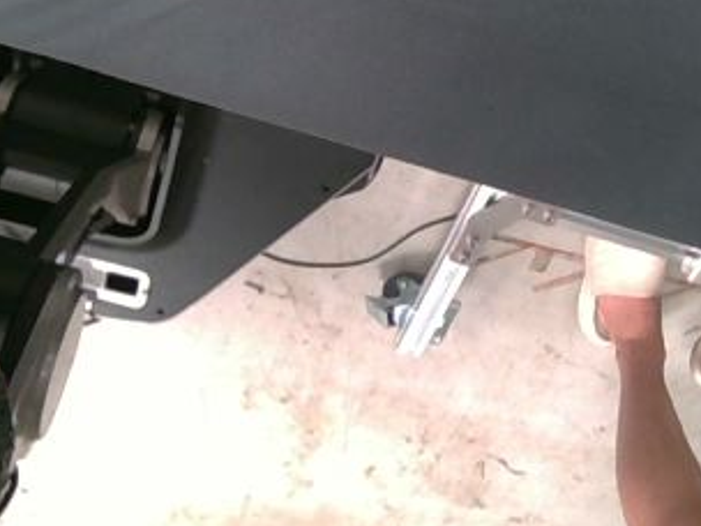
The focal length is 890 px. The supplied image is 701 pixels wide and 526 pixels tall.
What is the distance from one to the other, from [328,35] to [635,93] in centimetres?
9.5

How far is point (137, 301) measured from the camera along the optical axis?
3.474 ft

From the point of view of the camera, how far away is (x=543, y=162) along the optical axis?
11.08 inches

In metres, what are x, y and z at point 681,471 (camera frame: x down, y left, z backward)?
(0.255, -0.409, -1.120)

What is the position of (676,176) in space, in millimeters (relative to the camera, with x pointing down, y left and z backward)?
(-28, -106, -283)

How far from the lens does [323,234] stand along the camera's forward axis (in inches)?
56.38

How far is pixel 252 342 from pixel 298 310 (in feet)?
0.37

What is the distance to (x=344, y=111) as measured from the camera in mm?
272

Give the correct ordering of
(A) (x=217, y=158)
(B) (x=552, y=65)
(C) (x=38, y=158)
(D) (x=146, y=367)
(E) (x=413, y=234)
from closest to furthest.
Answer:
1. (B) (x=552, y=65)
2. (C) (x=38, y=158)
3. (A) (x=217, y=158)
4. (E) (x=413, y=234)
5. (D) (x=146, y=367)

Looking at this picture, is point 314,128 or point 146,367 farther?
point 146,367

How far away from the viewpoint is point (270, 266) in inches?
58.08

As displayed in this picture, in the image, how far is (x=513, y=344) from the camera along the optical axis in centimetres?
157.2

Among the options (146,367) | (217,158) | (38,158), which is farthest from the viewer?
(146,367)

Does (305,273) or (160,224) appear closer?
(160,224)

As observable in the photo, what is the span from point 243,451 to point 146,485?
8.77 inches

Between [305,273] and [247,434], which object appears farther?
[247,434]

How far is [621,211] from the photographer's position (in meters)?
0.29

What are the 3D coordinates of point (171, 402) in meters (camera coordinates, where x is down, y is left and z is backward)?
(0.251, 0.327, -1.673)

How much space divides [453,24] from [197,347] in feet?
4.55

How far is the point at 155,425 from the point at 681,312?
96.5cm

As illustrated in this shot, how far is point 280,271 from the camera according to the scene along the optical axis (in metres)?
1.48

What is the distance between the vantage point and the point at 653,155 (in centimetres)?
27.9

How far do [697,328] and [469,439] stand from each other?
0.49 metres
